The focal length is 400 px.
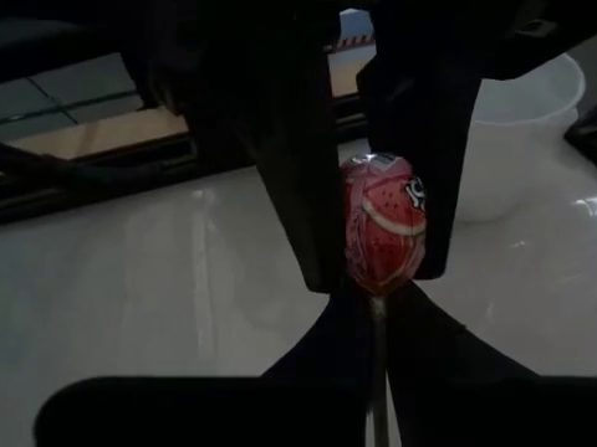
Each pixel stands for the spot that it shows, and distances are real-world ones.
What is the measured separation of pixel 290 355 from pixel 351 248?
34mm

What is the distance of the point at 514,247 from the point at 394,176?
0.943 feet

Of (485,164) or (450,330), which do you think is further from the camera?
(485,164)

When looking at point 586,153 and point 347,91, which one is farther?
point 347,91

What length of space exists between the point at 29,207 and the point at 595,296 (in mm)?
541

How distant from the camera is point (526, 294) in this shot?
29.7cm

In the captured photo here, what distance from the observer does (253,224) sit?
1.311 feet

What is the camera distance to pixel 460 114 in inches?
4.02

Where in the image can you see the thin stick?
[376,304]

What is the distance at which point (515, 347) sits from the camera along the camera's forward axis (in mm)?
272

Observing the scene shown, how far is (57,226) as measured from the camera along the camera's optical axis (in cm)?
44.3

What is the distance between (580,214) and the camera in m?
0.339

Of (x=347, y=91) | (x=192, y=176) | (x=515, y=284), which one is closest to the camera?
(x=515, y=284)

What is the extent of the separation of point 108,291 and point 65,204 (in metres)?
0.140

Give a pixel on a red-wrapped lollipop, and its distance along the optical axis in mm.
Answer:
[382, 224], 90 mm

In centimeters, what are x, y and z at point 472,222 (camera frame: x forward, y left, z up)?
(35.5, -15.9, 0.1)

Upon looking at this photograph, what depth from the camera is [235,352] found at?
1.014ft

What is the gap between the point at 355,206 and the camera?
0.093m

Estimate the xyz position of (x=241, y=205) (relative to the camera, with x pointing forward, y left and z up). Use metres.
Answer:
(0.420, 0.056, 0.018)
